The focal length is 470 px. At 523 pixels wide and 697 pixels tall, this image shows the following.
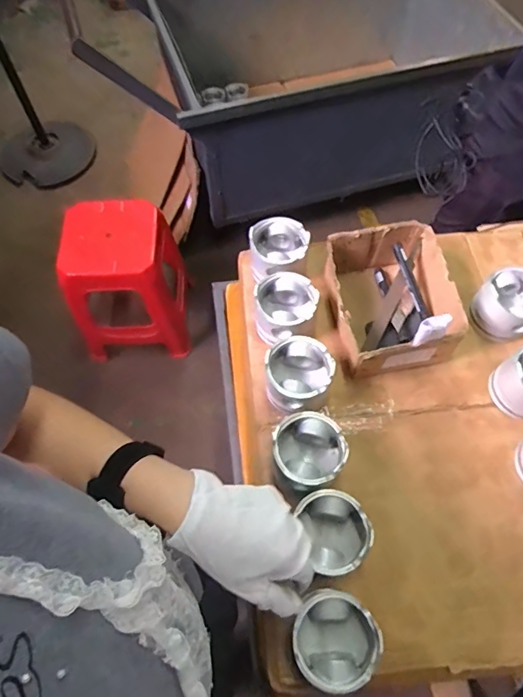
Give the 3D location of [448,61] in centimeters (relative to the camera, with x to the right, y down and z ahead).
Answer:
(57.2, -87.6, 142.7)

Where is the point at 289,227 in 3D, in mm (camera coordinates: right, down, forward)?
(45, -196, 756)

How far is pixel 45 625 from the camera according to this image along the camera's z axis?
0.759 ft

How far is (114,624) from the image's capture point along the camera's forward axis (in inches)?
10.19

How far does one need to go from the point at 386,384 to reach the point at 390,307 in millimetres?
122

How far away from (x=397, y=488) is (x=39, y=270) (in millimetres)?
1517

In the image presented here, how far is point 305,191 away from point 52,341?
1.057 meters

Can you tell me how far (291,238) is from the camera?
77.1 cm

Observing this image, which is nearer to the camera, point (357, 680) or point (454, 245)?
point (357, 680)

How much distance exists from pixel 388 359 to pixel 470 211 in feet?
2.006

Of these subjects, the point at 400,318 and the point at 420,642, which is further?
the point at 400,318

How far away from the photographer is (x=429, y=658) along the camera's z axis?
0.550m

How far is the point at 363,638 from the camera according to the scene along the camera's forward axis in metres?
0.529

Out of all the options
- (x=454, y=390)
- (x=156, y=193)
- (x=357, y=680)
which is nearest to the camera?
(x=357, y=680)

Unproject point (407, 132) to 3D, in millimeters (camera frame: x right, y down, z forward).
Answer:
(464, -684, 1482)

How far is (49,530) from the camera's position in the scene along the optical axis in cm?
24.2

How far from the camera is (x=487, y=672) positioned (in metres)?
0.537

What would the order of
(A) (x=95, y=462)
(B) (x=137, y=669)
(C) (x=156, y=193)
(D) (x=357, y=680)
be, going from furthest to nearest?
(C) (x=156, y=193) > (D) (x=357, y=680) > (A) (x=95, y=462) > (B) (x=137, y=669)

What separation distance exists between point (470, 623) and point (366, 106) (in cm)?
136.9

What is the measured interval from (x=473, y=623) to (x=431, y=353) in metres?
0.339

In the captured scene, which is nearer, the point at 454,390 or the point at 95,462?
the point at 95,462

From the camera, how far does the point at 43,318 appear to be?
5.560 feet

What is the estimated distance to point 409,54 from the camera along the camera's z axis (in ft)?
6.636
